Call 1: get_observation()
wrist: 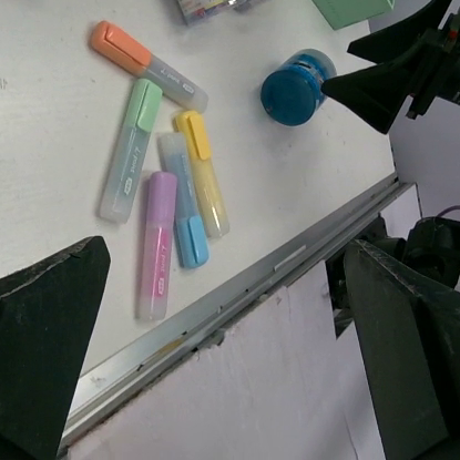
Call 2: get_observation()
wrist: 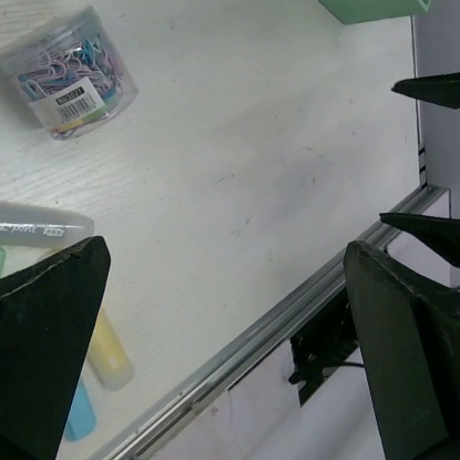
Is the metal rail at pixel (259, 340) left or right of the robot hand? Right
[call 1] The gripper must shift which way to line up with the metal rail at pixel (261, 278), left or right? Right
